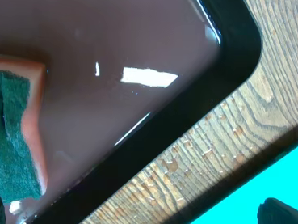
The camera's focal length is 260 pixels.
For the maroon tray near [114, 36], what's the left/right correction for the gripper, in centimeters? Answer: Left: 1.1 cm.
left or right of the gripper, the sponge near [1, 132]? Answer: Left.
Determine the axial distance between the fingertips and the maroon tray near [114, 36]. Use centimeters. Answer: 11.5 cm.
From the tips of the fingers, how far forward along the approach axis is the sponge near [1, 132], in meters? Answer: 0.068 m.
